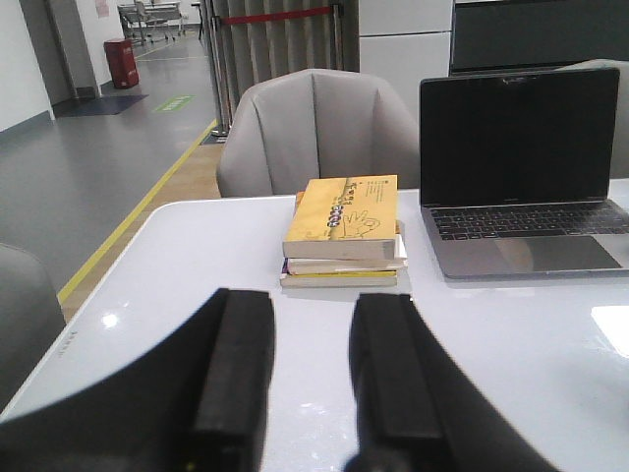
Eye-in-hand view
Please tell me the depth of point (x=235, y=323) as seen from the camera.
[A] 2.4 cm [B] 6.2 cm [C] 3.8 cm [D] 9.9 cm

[D] 9.9 cm

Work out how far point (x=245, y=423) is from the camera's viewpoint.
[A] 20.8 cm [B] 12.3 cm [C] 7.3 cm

[C] 7.3 cm

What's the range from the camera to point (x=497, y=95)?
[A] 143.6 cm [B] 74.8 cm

[B] 74.8 cm

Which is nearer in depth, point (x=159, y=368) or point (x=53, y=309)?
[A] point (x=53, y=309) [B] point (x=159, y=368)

[B] point (x=159, y=368)

